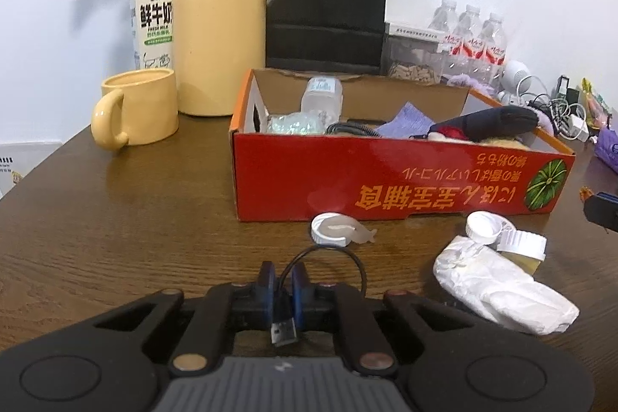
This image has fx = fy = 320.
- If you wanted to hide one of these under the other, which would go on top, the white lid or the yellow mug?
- The yellow mug
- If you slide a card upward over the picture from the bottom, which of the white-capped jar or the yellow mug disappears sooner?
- The white-capped jar
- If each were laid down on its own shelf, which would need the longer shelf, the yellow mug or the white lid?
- The yellow mug
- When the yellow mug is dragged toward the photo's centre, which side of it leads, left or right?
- Right
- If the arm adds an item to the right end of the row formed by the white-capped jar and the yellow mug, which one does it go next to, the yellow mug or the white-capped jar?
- The white-capped jar
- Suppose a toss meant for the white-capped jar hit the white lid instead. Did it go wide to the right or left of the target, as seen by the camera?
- Left
